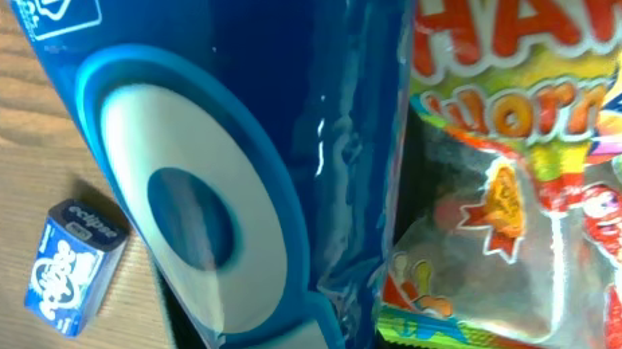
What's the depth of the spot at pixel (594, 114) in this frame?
Around 0.101 m.

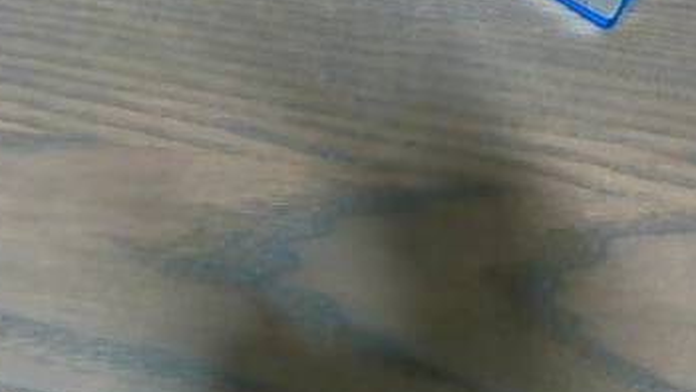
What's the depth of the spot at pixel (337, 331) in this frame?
Around 0.200 m.

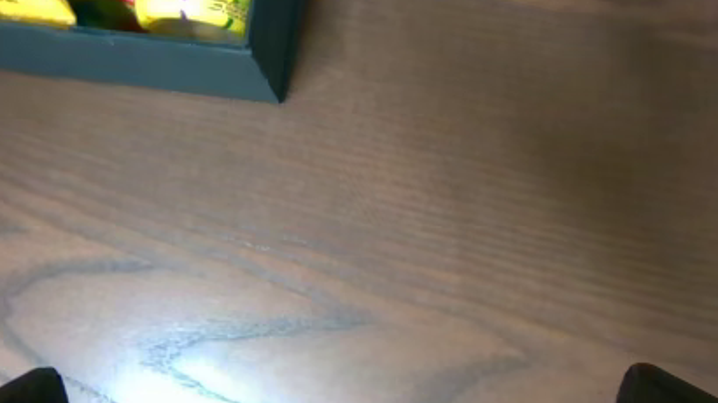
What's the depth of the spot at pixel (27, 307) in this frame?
Around 0.291 m.

